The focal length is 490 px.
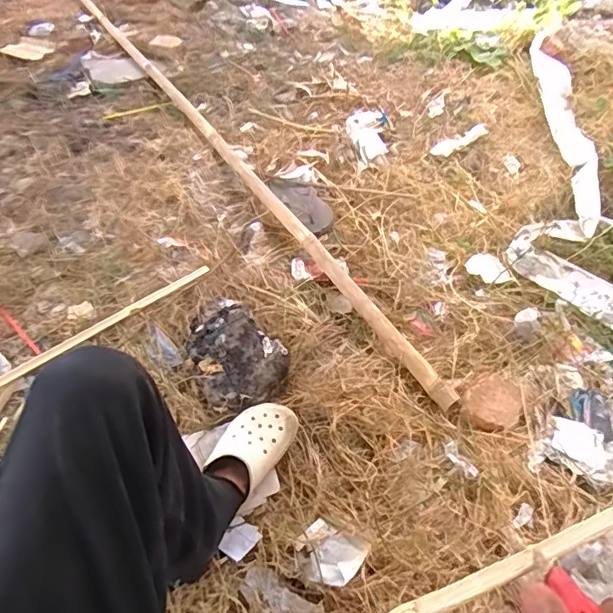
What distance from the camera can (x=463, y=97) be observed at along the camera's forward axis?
1.574 meters

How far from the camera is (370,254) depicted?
118.4 centimetres

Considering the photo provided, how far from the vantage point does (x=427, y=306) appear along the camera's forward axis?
3.590 ft

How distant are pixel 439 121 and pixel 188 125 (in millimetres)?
776

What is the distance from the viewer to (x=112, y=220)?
121.2 cm

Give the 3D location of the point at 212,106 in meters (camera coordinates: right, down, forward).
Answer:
(-0.303, -0.646, 1.591)

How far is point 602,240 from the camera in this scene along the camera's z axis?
4.007 ft

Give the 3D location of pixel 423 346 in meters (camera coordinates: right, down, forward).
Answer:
(0.244, 0.084, 1.026)

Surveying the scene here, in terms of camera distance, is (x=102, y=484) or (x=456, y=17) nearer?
(x=102, y=484)

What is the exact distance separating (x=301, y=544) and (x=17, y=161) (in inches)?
48.16

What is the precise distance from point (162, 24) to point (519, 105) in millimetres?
1501

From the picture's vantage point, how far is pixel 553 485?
0.828m

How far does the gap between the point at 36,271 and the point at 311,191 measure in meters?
0.680

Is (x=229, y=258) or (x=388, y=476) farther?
(x=229, y=258)

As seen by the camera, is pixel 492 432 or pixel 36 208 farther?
pixel 36 208

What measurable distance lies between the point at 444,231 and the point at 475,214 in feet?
0.327

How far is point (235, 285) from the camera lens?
1121 millimetres

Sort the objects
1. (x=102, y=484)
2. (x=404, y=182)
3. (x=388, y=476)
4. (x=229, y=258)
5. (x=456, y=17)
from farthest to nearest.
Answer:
1. (x=456, y=17)
2. (x=404, y=182)
3. (x=229, y=258)
4. (x=388, y=476)
5. (x=102, y=484)

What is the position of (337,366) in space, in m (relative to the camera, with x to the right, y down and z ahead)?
(0.060, 0.119, 0.972)

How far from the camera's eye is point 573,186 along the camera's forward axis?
124.2 centimetres

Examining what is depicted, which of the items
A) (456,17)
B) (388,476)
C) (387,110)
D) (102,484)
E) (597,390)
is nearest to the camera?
(102,484)

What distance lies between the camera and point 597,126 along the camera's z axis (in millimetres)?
1337

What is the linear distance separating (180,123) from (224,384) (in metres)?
0.991
